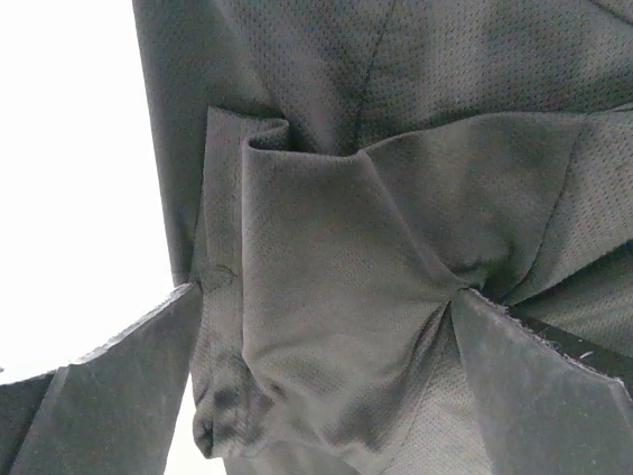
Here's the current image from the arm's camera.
Prompt: Quick check: how far is the spot at [266, 404] from the spot at [186, 332] in millimetres?
Response: They're about 61 millimetres apart.

Prompt: Please tell me the depth of the spot at [145, 21] as seen from the camera. (Unit: millimetres)
Response: Estimated at 124 millimetres.

Prompt: Which lies at the greater depth: the spot at [588, 141] or the spot at [275, 270]?
Response: Farther: the spot at [275, 270]

Prompt: How far from the camera would you say the spot at [514, 80] is in millimetres?
Response: About 115 millimetres from the camera.

Prompt: So how far away from us is the spot at [266, 404] in this picture in millimetres?
Response: Maybe 174 millimetres.

Prompt: Tell me the distance between the camera and the spot at [277, 382]. (Unit: millimetres)
Response: It's 161 millimetres away.

Prompt: The spot at [186, 332] — depth in millimetres?
Response: It's roughly 132 millimetres from the lens.

